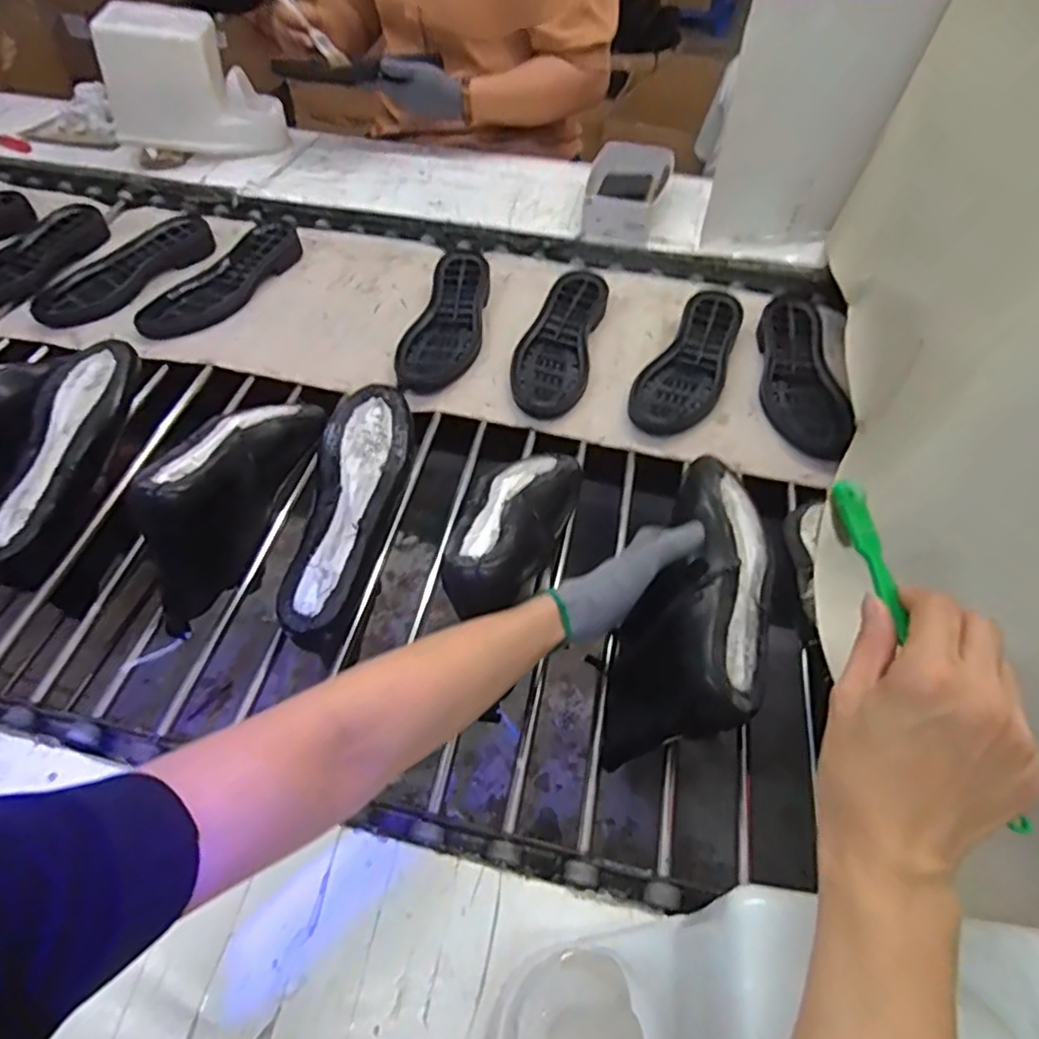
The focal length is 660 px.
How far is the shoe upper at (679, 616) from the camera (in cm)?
57.6
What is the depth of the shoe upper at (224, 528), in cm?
62.8
